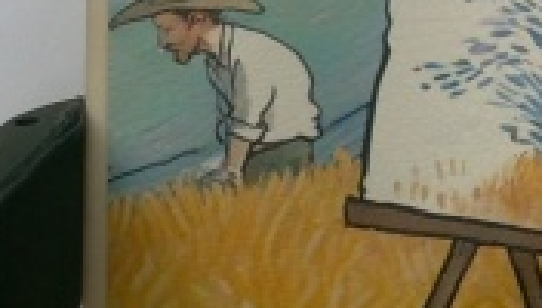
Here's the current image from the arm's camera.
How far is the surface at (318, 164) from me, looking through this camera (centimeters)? 8.2
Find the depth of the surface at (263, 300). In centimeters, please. 8.2
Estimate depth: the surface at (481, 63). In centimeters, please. 8.1
